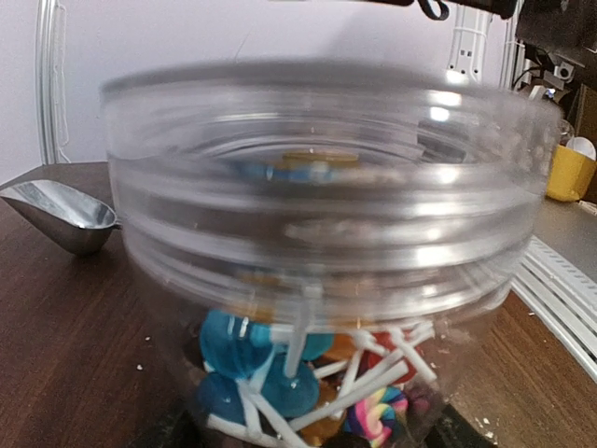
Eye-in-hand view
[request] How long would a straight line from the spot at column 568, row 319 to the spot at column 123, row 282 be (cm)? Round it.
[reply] 35
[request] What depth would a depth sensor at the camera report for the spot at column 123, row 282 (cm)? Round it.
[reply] 20
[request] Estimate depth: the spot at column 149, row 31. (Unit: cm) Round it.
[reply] 47
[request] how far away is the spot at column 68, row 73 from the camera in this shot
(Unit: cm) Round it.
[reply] 48
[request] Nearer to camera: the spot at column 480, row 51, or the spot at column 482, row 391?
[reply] spot at column 482, row 391
